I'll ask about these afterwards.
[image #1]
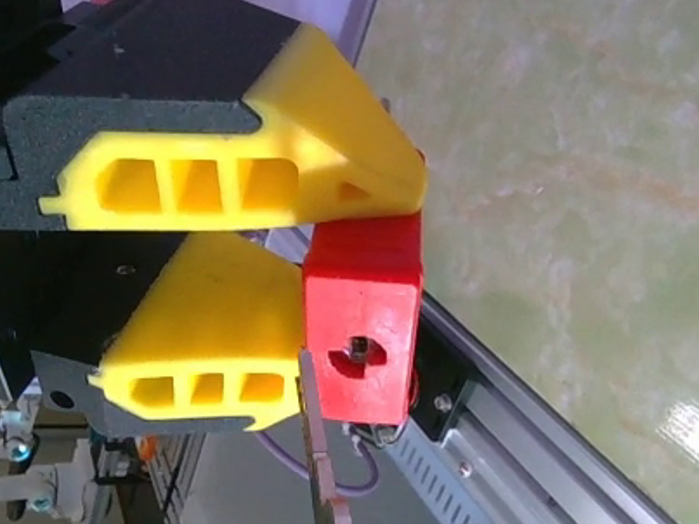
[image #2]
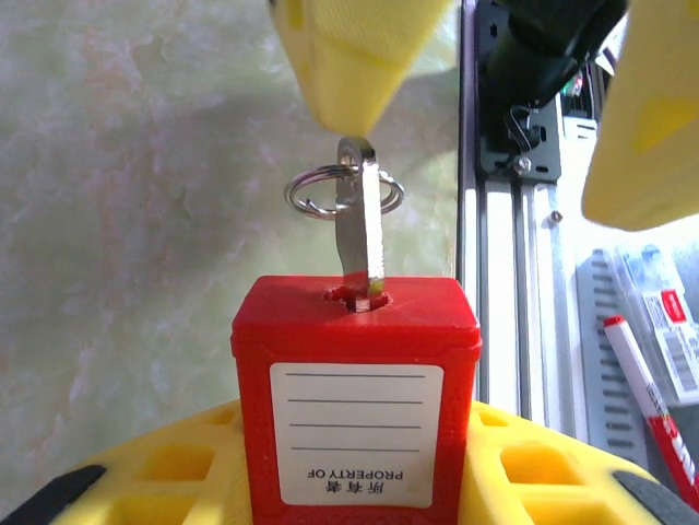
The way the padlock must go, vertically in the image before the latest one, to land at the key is down.
